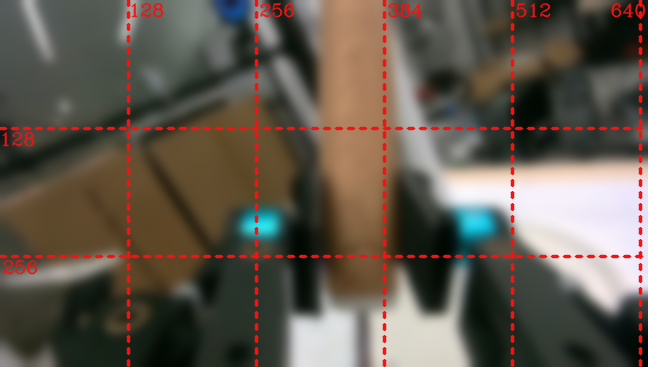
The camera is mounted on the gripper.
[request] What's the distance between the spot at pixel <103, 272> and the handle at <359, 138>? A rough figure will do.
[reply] 0.4 m
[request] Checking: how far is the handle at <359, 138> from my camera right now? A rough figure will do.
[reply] 0.1 m
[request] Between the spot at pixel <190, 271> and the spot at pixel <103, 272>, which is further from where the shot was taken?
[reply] the spot at pixel <190, 271>
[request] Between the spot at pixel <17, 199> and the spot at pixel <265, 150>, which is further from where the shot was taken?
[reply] the spot at pixel <265, 150>
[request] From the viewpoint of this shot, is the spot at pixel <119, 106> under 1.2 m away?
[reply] no
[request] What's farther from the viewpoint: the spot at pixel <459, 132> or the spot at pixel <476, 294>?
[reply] the spot at pixel <459, 132>
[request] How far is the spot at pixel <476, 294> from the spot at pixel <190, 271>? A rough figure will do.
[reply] 2.0 m
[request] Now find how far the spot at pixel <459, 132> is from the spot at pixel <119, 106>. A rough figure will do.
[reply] 2.4 m
